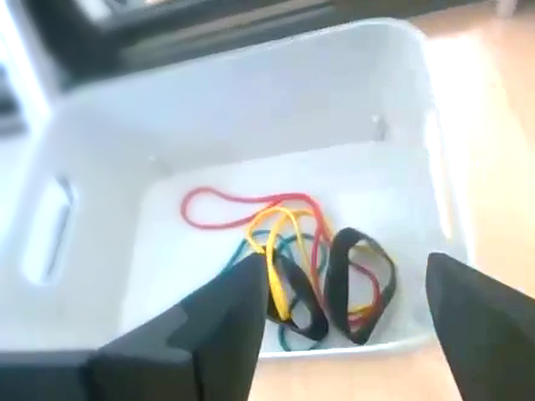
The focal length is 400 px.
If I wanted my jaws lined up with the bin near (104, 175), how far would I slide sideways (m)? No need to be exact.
0.13 to the left
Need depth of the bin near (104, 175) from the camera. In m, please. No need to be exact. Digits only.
0.23
